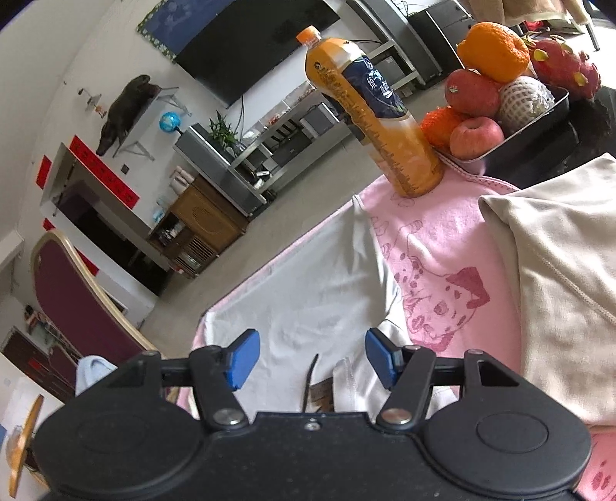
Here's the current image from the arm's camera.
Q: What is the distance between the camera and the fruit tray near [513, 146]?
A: It's 28.9 centimetres away.
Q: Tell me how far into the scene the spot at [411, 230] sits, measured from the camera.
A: Roughly 37.2 centimetres from the viewpoint.
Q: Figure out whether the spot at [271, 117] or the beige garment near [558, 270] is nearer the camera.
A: The closer one is the beige garment near [558, 270].
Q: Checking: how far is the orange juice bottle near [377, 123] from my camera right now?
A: The camera is 34.2 centimetres from the orange juice bottle near [377, 123].
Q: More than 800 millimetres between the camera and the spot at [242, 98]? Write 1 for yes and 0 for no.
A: 1
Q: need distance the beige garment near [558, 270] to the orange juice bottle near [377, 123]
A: ~28.4 centimetres
